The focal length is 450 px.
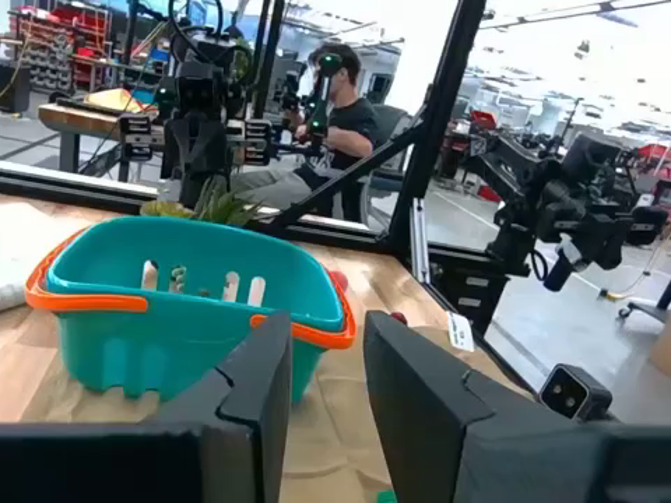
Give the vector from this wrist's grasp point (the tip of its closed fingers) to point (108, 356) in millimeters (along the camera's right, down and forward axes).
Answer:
(-158, 53, 191)

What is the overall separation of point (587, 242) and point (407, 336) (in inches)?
29.54

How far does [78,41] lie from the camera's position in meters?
3.76

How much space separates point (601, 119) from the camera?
396.0 cm

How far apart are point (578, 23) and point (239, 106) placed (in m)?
4.18

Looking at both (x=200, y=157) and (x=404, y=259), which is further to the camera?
(x=404, y=259)

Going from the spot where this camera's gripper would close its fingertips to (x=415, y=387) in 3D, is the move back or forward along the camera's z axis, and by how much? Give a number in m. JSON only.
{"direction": "back", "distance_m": 0.035}

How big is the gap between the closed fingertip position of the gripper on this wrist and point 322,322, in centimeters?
20.5

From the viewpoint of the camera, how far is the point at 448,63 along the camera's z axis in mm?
739

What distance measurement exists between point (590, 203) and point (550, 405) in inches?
16.27

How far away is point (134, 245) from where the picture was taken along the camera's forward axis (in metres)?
0.41

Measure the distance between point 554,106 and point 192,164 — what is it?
4186mm

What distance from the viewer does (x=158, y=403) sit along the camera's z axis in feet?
1.07

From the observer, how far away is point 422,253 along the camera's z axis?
78.1 cm

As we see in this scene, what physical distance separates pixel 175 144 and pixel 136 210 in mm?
194

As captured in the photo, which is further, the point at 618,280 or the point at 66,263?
the point at 618,280

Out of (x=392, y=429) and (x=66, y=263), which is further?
(x=66, y=263)

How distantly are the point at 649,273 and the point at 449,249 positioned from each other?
13.587ft

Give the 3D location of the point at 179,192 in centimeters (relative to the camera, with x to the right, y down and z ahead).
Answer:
(-26.5, -10.1, 74.8)

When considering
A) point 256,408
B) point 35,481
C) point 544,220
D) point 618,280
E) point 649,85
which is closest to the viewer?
point 35,481

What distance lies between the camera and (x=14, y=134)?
12.698ft

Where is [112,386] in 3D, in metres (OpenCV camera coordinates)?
(-0.164, 0.099, 0.318)

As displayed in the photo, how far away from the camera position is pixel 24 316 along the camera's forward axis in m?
0.38

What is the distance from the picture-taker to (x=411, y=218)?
81.8 cm

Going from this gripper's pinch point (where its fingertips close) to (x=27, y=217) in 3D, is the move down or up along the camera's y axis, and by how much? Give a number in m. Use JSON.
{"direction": "up", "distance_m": 0.062}

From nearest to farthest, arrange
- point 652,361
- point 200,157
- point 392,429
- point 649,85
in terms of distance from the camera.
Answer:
point 392,429 → point 200,157 → point 652,361 → point 649,85

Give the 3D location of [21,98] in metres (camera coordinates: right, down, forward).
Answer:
(-2.993, -1.466, 4.043)
